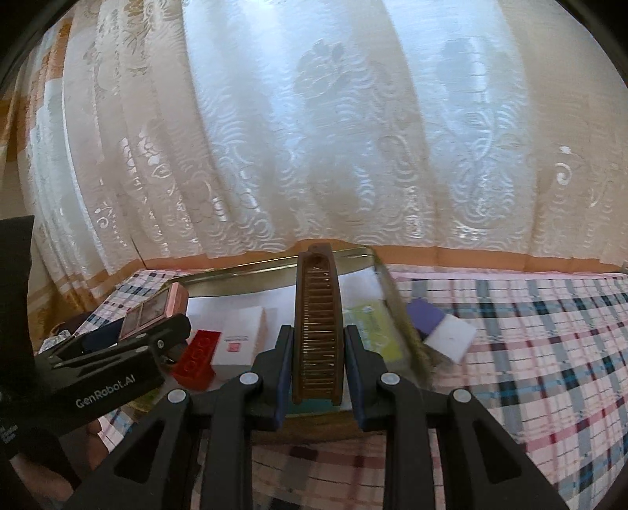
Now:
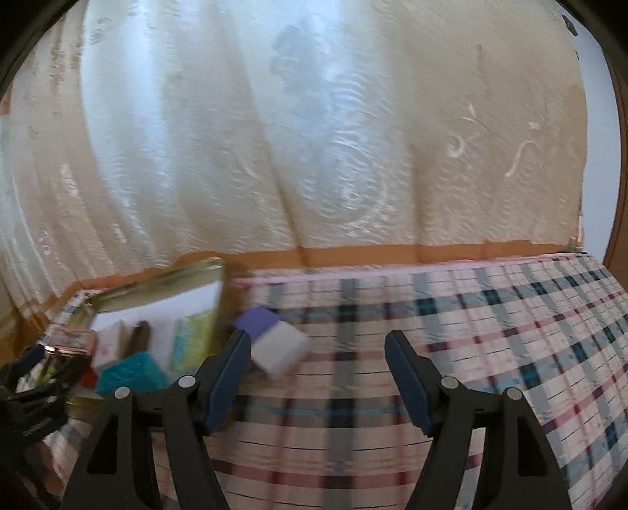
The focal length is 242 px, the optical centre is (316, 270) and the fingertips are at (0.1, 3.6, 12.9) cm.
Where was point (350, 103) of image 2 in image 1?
[506, 126]
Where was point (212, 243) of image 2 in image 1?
[344, 231]
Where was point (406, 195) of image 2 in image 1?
[530, 211]
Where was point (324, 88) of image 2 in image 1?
[485, 106]
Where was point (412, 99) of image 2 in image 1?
[541, 130]
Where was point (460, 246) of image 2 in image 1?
[555, 259]
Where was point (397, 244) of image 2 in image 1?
[515, 252]
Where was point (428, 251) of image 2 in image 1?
[533, 261]
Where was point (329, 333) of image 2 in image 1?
[480, 327]
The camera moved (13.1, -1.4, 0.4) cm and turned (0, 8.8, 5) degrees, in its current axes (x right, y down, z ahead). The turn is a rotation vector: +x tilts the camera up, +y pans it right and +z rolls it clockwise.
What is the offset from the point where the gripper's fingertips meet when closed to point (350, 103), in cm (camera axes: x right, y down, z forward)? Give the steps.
Match in image 1: (506, 126)
Lens distortion: too large to triangulate
Depth by eye ≈ 18.8 cm
Right of the camera ≈ 3.2 cm
Down from the camera ≈ -15.8 cm
From the fingertips = (right, down, depth) - fingertips = (3.2, -15.8, 18.8) - (0.1, 3.6, 12.9) = (3.1, -19.4, 5.9) cm
Between the fingers? no
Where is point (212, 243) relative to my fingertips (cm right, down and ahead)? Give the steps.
Match in image 1: (344, 231)
Lens distortion: too large to triangulate
Depth by eye ≈ 32.2 cm
Right of the camera ≈ -15.0 cm
Down from the camera ≈ -3.9 cm
From the fingertips = (right, down, depth) - fingertips = (-15.0, -3.9, 32.2) - (0.1, 3.6, 12.9) = (-15.1, -7.5, 19.3) cm
Between the fingers? no
